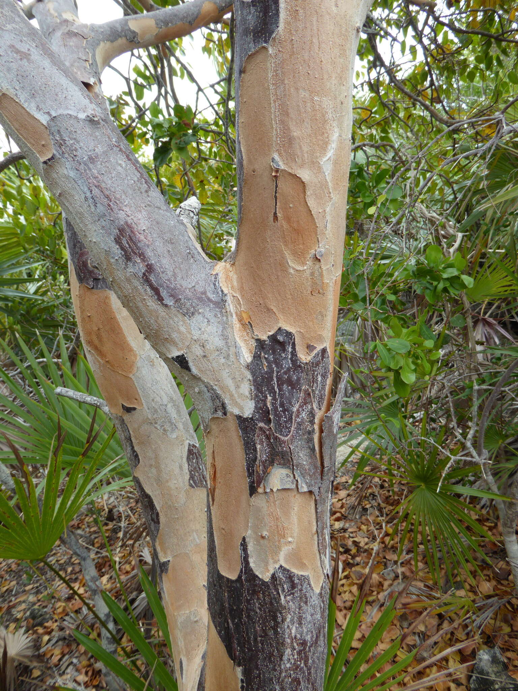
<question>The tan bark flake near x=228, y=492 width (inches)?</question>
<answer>Something like 1.6 inches.</answer>
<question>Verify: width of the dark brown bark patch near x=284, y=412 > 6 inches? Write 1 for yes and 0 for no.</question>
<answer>0</answer>
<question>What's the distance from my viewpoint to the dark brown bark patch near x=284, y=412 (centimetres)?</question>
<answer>It's 52.8 centimetres away.</answer>
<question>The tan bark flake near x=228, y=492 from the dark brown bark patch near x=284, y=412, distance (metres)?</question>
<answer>The distance is about 0.112 metres.</answer>
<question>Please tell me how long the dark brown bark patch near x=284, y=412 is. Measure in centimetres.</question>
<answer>Around 16.4 centimetres long.</answer>
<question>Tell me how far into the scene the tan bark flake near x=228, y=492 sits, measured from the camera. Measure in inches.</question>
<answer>Roughly 21.6 inches.</answer>
